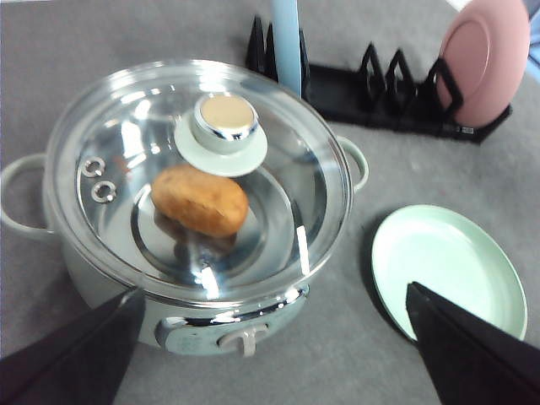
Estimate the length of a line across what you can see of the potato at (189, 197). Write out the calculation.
True size ≈ 9.2 cm
Edges: (152, 184), (245, 216)
Size in pixels = √((245 - 152)² + (216 - 184)²) = 98 px
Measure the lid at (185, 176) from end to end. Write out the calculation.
True size ≈ 23.7 cm
Edges: (58, 121), (335, 241)
Size in pixels = √((335 - 58)² + (241 - 121)²) = 302 px
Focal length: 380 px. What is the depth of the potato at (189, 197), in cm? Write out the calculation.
Depth = focal length · true size / size in pixels = 380 · 9.2 / 98 = 35.7 cm
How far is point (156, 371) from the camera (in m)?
0.349
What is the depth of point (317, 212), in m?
0.365
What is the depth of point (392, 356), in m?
0.414
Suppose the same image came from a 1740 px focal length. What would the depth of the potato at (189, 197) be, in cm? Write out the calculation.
Depth = focal length · true size / size in pixels = 1740 · 9.2 / 98 = 163.3 cm
